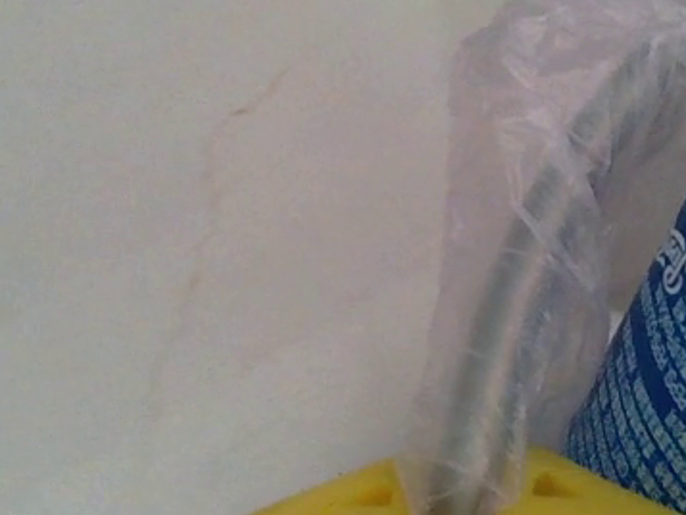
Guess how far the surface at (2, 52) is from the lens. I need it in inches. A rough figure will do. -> 17 in
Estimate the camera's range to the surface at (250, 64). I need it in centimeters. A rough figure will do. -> 43 cm
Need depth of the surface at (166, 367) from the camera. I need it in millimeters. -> 366 mm
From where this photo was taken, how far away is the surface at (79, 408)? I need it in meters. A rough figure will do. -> 0.36 m
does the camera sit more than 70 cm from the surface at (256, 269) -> no
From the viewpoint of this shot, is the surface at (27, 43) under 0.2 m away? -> no
